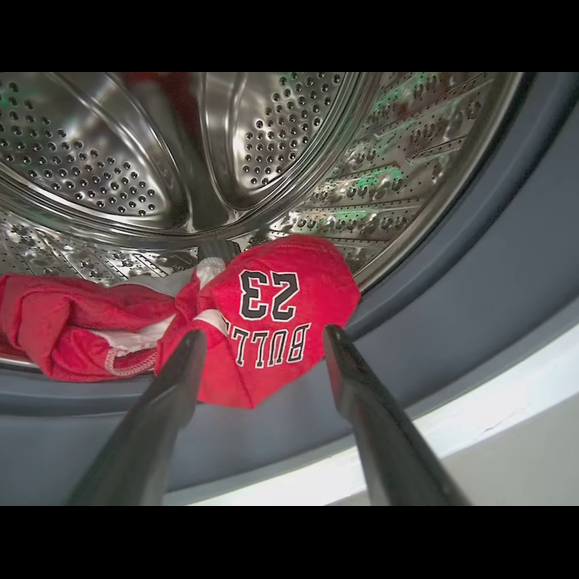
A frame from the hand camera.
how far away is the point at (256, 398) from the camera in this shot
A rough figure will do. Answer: 18 cm.
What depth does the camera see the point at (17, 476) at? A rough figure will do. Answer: 12 cm.
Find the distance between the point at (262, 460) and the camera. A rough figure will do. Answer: 16 cm.
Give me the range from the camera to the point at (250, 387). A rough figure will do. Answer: 18 cm.
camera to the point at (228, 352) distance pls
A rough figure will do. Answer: 17 cm.
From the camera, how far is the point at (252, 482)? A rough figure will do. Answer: 16 cm.
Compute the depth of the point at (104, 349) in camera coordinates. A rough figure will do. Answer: 17 cm.
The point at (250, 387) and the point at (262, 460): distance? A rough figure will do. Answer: 4 cm.
